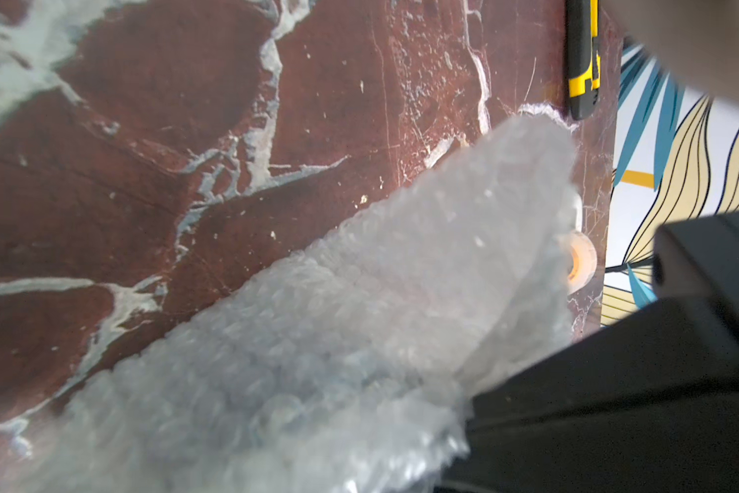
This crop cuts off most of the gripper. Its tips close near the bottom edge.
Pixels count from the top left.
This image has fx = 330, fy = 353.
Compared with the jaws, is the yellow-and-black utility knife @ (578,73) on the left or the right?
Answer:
right
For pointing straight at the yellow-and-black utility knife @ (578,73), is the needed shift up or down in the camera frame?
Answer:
up
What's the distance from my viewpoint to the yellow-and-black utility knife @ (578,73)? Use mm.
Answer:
291 mm
